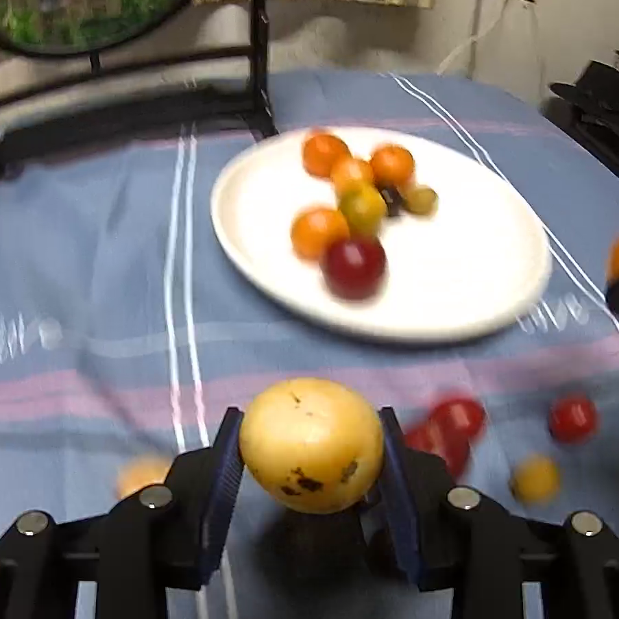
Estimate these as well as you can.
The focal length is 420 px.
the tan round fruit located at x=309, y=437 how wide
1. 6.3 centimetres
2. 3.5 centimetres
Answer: 2.
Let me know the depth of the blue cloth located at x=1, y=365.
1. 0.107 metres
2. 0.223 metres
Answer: 2.
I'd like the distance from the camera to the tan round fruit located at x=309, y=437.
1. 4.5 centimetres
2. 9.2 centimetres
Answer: 2.
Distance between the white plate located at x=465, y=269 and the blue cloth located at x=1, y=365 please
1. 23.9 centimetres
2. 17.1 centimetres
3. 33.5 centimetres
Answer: 3.
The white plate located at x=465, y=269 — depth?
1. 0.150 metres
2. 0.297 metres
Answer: 2.
